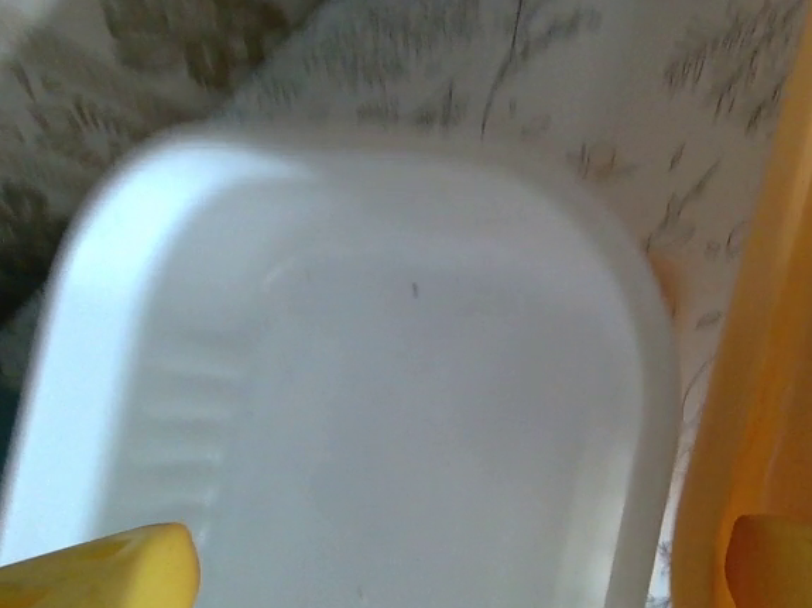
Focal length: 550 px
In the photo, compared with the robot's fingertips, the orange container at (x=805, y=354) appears higher.
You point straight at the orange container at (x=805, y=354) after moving 83 millimetres right and 12 millimetres up.
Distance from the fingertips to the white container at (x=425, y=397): 82 millimetres.
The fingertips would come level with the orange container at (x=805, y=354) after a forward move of 47 millimetres.
